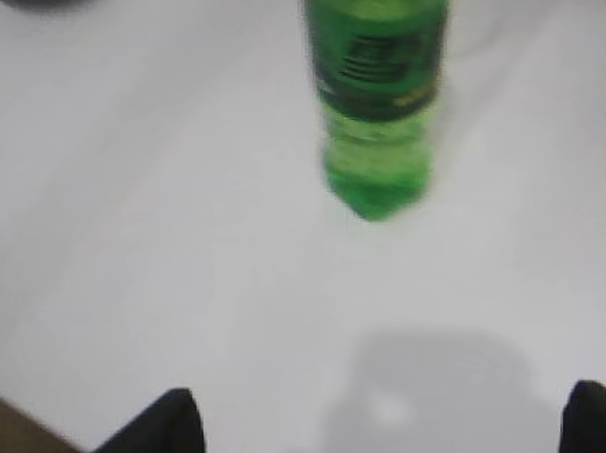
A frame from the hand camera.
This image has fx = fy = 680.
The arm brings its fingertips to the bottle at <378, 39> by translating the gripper 0.0cm left, 5.7cm up and 14.3cm forward.
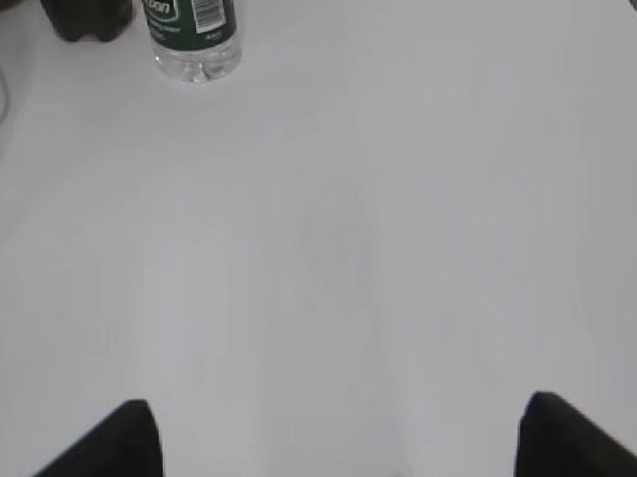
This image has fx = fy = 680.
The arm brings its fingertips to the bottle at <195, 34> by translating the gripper 7.9cm left, 5.4cm up and 32.8cm forward.
